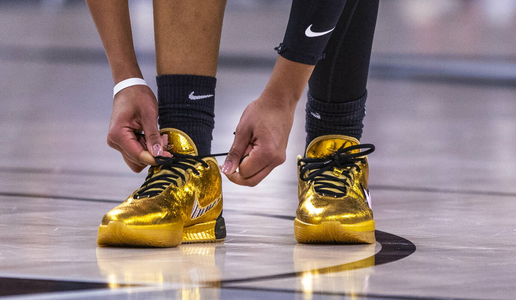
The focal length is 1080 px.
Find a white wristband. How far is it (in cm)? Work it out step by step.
Position in the image: (128, 84)
Opposite edges: (113, 89), (144, 80)
Apparent span = √((144 − 113)² + (89 − 80)²) = 32 px
Real span ≈ 4.6 cm
Depth = focal length × real span / apparent span = 1080 × 4.6 / 32 = 155.2 cm
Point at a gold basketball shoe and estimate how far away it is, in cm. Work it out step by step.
Position in the image: (170, 201)
Opposite edges: (102, 245), (217, 163)
Apparent span = √((217 − 102)² + (245 − 163)²) = 141 px
Real span ≈ 19.2 cm
Depth = focal length × real span / apparent span = 1080 × 19.2 / 141 = 147.1 cm
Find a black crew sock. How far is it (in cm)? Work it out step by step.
Position in the image: (188, 107)
Opposite edges: (172, 74), (209, 152)
Apparent span = √((209 − 172)² + (152 − 74)²) = 86 px
Real span ≈ 12.2 cm
Depth = focal length × real span / apparent span = 1080 × 12.2 / 86 = 153.2 cm
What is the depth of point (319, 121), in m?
1.62
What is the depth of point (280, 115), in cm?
142.3
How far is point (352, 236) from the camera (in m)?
1.45
